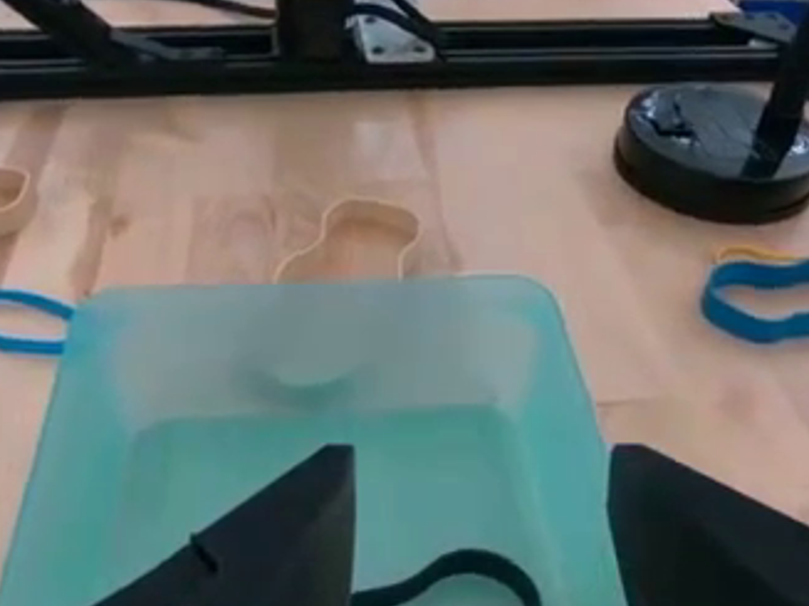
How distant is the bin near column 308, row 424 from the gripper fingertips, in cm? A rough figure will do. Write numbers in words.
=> Twenty-five centimetres
